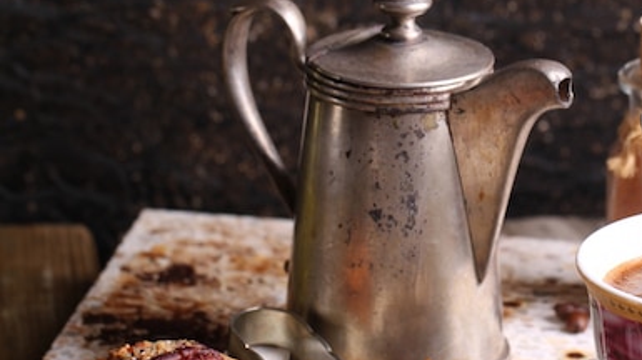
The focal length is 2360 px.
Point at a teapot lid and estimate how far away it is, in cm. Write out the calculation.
Position in the image: (399, 50)
Opposite edges: (309, 50), (492, 54)
Span in the image = √((492 - 309)² + (54 - 50)²) = 183 px
True span ≈ 5.7 cm
Depth = focal length × true span / span in the image = 2360 × 5.7 / 183 = 73.5 cm
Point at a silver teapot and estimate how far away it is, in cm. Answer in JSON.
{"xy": [401, 194], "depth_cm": 74.2}
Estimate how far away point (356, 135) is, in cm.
73.9
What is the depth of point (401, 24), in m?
0.741
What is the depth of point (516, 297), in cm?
84.9
